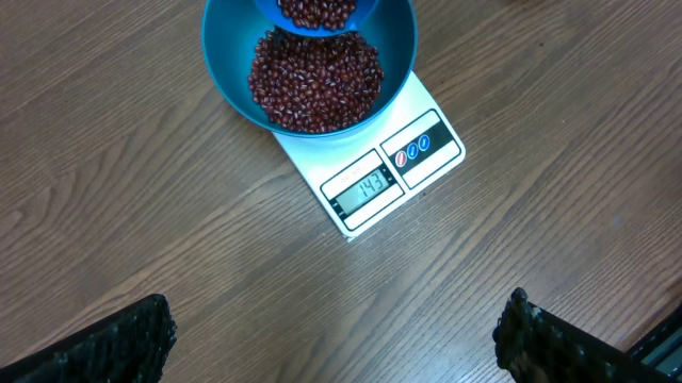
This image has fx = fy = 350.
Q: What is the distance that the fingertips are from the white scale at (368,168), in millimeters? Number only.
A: 258
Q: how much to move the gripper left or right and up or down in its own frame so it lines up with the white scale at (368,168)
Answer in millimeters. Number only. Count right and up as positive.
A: (25, -59)
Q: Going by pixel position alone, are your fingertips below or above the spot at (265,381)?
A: above
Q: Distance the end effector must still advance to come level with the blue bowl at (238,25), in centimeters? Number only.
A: 26.7
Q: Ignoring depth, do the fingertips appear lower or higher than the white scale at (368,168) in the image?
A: lower
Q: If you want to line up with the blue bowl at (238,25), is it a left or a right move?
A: left
